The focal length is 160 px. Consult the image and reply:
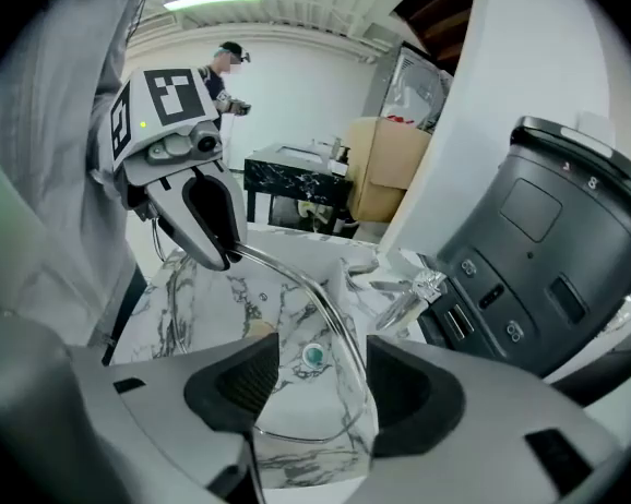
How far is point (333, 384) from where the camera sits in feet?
0.971

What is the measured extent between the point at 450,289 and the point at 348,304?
42.2 cm

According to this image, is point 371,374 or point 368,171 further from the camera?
point 368,171

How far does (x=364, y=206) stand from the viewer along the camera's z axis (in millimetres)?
759

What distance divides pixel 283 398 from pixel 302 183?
30.94 inches

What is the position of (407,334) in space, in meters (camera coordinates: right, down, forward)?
(0.161, 0.144, 0.245)

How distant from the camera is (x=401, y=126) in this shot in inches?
20.13

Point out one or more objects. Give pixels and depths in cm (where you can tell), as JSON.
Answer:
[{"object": "lid", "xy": [332, 436]}, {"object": "person", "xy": [225, 71]}, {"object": "chrome faucet", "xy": [413, 289], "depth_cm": 19.3}, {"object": "teal drain plug", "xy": [313, 356], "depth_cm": 33.8}]

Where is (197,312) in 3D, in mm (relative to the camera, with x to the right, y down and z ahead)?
(-267, 135, 312)

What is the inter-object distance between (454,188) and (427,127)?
1067 mm

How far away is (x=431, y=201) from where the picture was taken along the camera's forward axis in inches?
23.52

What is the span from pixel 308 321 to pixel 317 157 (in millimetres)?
1188

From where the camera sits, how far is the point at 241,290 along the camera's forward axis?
41.5cm

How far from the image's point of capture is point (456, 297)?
43.3 cm

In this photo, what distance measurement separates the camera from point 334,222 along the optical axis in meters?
0.916

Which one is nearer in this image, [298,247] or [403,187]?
[298,247]

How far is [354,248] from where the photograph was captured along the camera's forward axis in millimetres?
404

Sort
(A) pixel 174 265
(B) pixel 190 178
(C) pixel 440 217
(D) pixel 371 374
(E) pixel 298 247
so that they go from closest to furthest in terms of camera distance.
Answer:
(D) pixel 371 374
(B) pixel 190 178
(A) pixel 174 265
(E) pixel 298 247
(C) pixel 440 217
